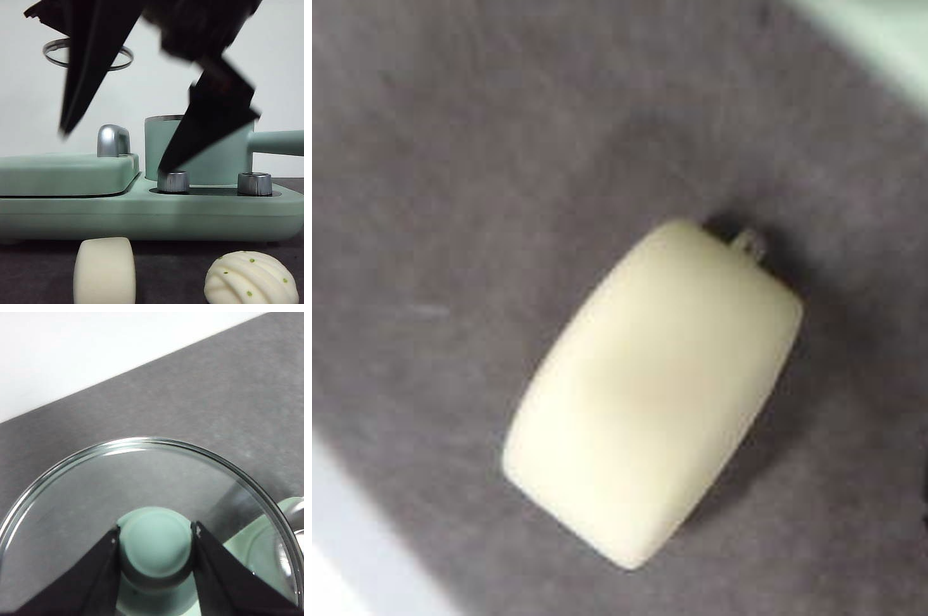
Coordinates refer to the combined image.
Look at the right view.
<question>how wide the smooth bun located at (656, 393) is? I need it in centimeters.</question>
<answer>3.7 cm</answer>
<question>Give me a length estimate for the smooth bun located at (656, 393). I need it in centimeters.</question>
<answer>7.0 cm</answer>
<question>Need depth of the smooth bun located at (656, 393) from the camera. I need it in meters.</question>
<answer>0.176 m</answer>
